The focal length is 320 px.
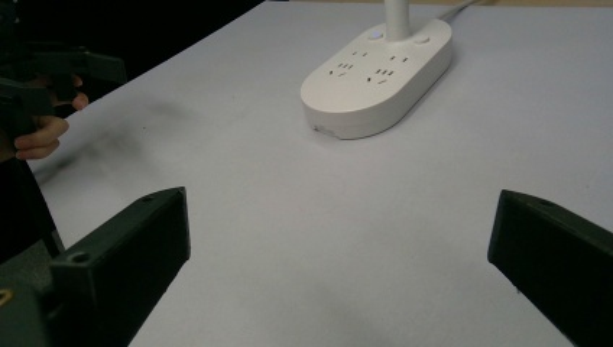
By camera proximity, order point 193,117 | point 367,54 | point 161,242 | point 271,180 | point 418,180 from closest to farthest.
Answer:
point 161,242, point 418,180, point 271,180, point 367,54, point 193,117

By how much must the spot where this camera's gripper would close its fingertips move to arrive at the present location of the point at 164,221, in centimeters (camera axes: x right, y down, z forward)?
(-4.5, 0.6, -3.3)

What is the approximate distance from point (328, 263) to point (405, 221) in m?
0.056

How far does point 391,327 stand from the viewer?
16.2cm

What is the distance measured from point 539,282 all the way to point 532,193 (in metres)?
0.141

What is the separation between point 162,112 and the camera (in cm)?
41.6

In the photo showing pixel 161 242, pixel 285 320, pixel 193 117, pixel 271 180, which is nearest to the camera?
pixel 161 242

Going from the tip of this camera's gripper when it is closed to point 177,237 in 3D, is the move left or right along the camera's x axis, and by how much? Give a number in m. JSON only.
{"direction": "left", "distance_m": 0.044}

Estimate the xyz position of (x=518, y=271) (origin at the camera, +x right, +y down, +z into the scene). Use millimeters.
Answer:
(56, 26, 82)

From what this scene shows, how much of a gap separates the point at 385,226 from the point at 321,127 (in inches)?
4.40

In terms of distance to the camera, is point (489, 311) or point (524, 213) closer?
point (524, 213)

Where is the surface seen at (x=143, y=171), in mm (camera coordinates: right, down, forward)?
(-170, -2, 328)

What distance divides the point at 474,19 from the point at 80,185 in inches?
19.08

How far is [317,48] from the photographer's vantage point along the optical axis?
1.382 ft

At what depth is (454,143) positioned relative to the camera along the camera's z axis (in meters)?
0.237

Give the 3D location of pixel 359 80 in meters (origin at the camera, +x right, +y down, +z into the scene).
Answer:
(0.047, -0.083, 0.279)

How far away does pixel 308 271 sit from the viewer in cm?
19.7

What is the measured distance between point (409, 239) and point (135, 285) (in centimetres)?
16.1

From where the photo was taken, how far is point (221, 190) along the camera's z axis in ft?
0.899

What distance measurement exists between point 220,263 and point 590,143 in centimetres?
25.9

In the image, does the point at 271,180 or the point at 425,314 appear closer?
the point at 425,314

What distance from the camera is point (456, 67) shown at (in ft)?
1.002

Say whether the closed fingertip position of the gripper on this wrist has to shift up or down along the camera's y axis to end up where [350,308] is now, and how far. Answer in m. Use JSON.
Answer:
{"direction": "down", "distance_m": 0.069}

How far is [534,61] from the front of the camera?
0.279 m

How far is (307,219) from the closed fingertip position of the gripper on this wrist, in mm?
117

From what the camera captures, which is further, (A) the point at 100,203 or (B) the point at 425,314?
(A) the point at 100,203

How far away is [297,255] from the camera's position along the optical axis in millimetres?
208
